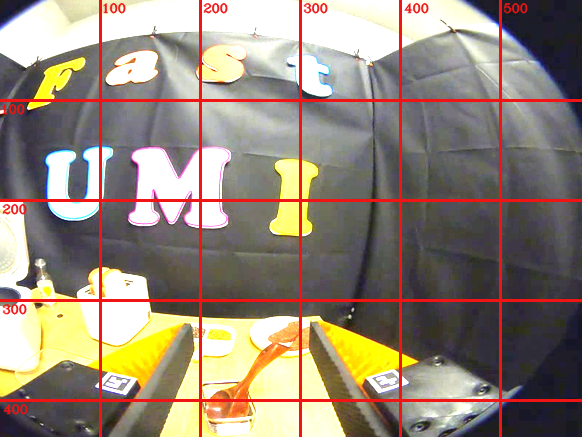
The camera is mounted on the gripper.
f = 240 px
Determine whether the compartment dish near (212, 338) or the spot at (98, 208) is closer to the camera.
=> Between the compartment dish near (212, 338) and the spot at (98, 208), the one more in the foreground is the compartment dish near (212, 338).
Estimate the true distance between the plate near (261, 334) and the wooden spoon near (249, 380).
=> A straight line from the plate near (261, 334) to the wooden spoon near (249, 380) would be 30.9 centimeters long.
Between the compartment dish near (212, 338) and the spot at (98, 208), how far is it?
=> The distance separating the spot at (98, 208) and the compartment dish near (212, 338) is roughly 63.5 centimeters.
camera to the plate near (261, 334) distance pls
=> Relative to the camera, the plate near (261, 334) sits at a depth of 55.3 centimeters.
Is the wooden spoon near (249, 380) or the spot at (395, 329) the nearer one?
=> Of the wooden spoon near (249, 380) and the spot at (395, 329), the camera is closer to the wooden spoon near (249, 380).
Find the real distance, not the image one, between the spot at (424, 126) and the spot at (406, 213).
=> The distance of the spot at (424, 126) from the spot at (406, 213) is about 39.2 centimeters.
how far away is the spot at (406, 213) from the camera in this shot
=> The estimated depth of the spot at (406, 213) from the camera is 81.2 centimeters.
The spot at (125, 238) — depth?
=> The z-distance from the camera to the spot at (125, 238) is 65.9 centimeters.
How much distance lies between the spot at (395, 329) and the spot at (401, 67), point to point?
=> Going straight from the spot at (395, 329) to the spot at (401, 67) covers 125.0 centimeters.
